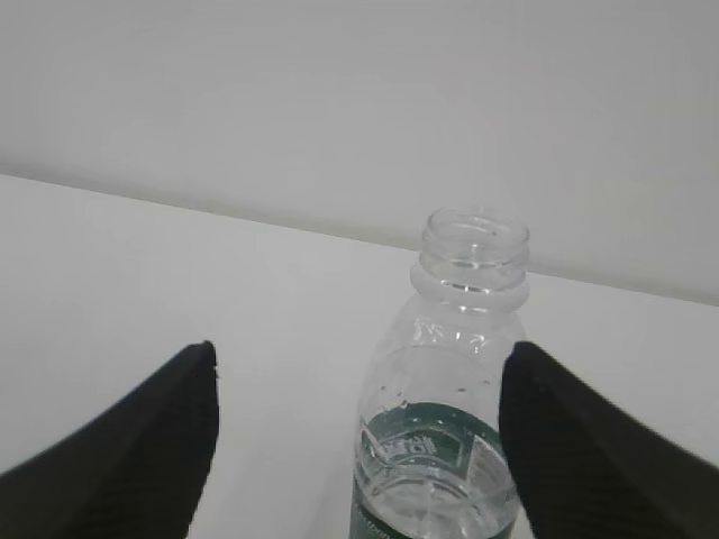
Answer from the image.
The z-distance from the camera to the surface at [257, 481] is 27.8 centimeters.
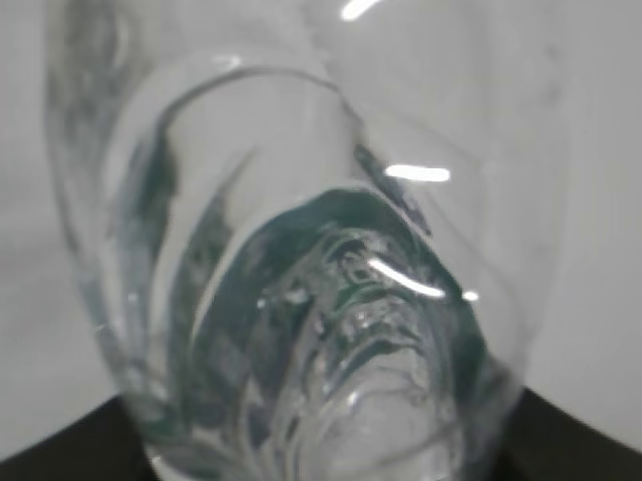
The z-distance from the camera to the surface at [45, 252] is 22.2 centimeters.
